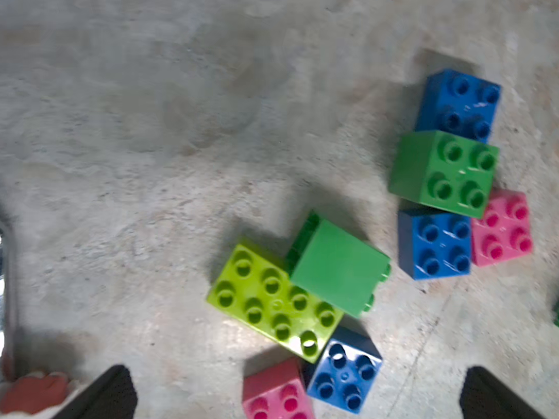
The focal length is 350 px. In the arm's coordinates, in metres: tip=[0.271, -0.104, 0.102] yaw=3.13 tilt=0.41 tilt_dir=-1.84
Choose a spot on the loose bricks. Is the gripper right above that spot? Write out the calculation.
Loose bricks: at (443, 173)
Going straight down, the gripper lands at: (281, 279)
Error right in the image ≈ 0.071 m
Error up in the image ≈ 0.048 m
Image right, in the arm's axes = (cos(yaw), sin(yaw)) = (cos(3.13), sin(3.13)) = (-1.000, 0.012)
Image up, in the arm's axes = (-sin(yaw), cos(yaw)) = (-0.012, -1.000)
Move = error right × image right + error up × image up = 0.071 × (-1.000, 0.012) + 0.048 × (-0.012, -1.000) = (-0.072, -0.047) m
Goal = tip + move = (0.271, -0.104) + (-0.072, -0.047) = (0.199, -0.151) m
Length of the move = √((-0.072)² + (-0.047)²) = 0.086 m
Lined up (within 0.02 m)? 0.086 ≥ 0.02, so no
